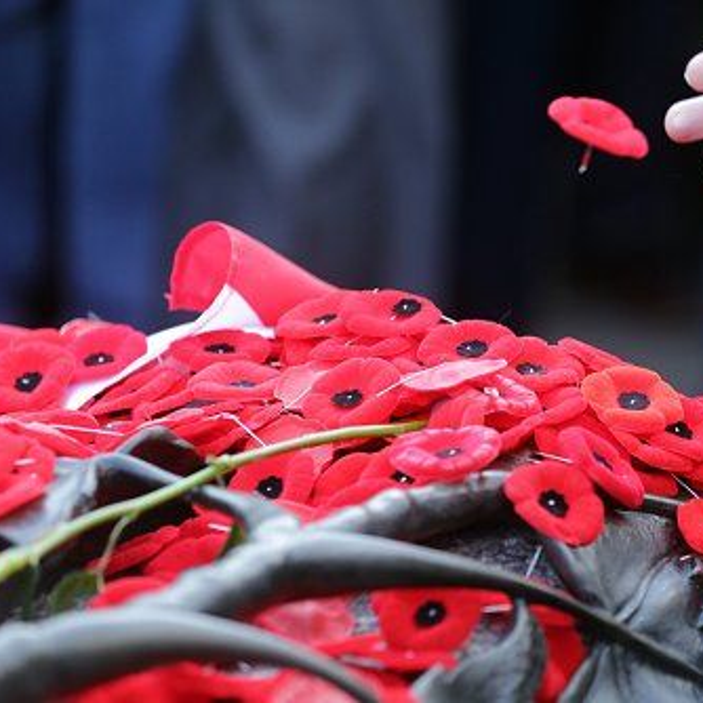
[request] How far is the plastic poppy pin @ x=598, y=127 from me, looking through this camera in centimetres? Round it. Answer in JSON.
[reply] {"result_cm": 89}
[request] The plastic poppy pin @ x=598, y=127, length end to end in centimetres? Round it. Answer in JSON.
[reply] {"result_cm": 4}
